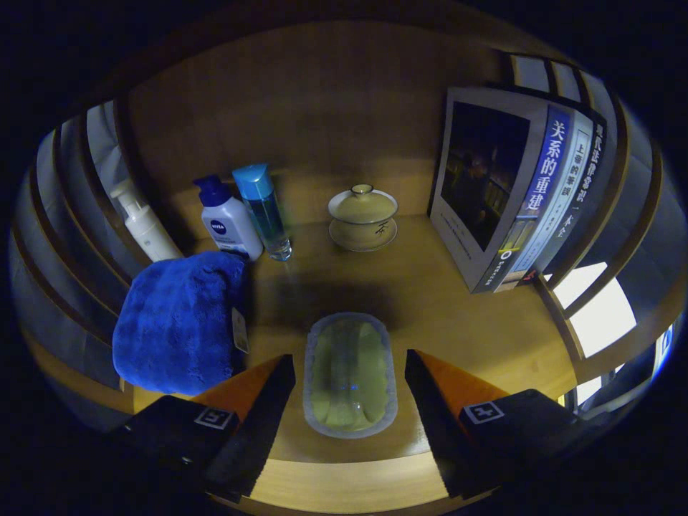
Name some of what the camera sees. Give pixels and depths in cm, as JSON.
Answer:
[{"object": "wooden countertop", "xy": [457, 309], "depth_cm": 23.7}]

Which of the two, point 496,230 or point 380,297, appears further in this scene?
point 380,297

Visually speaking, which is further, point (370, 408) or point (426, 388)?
point (370, 408)

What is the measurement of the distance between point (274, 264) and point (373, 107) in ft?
0.881

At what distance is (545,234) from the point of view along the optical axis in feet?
0.555

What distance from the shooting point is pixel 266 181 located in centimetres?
22.0

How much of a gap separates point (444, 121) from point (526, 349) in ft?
1.102

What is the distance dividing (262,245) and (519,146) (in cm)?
32.9

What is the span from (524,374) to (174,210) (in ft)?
1.799

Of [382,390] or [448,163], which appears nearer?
[382,390]

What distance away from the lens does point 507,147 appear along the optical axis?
0.471ft

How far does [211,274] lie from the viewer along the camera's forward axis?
7.97 inches

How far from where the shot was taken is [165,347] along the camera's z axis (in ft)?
0.506

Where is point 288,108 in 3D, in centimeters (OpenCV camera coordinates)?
(-6.8, -20.8, 22.2)

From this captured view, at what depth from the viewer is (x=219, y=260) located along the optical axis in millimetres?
222

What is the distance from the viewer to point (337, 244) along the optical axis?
328mm

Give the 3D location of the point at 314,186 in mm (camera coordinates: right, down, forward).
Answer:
(-42, -116, 317)

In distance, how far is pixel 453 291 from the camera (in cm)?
25.5
